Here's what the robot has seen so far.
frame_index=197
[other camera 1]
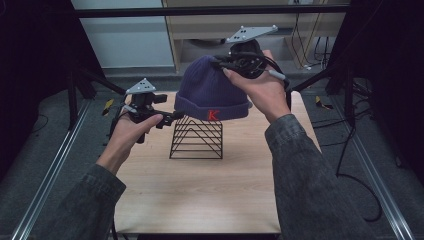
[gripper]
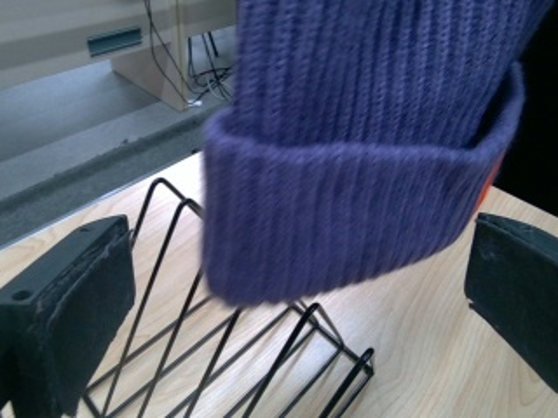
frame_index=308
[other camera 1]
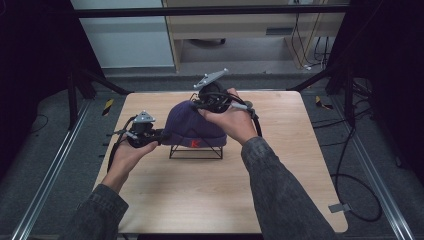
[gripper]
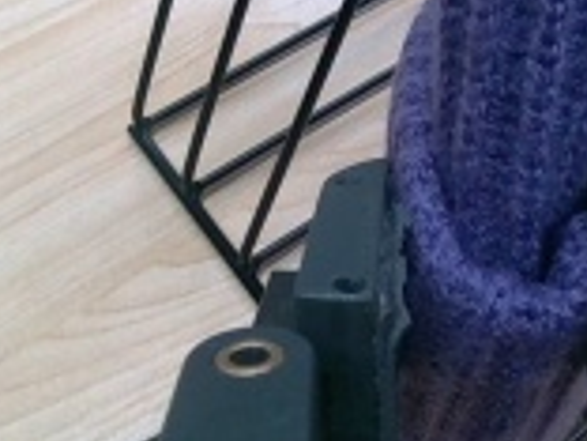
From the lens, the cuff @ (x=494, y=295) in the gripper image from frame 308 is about 85mm away.
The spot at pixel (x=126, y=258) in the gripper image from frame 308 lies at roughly 244mm from the camera.
